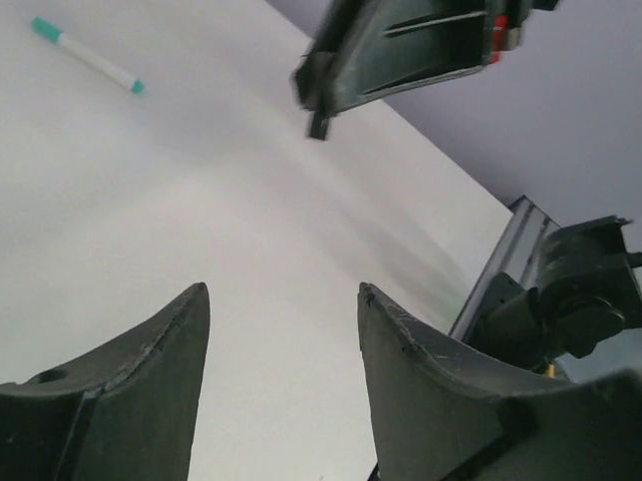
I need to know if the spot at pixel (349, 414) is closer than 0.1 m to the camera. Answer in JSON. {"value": false}
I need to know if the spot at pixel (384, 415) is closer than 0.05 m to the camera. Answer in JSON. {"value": false}
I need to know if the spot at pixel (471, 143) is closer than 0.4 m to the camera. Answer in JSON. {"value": false}
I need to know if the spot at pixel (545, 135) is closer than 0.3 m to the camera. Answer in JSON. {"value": false}
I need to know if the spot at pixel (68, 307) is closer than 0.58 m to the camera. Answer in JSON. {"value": true}
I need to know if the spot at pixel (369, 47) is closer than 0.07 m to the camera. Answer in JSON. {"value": false}
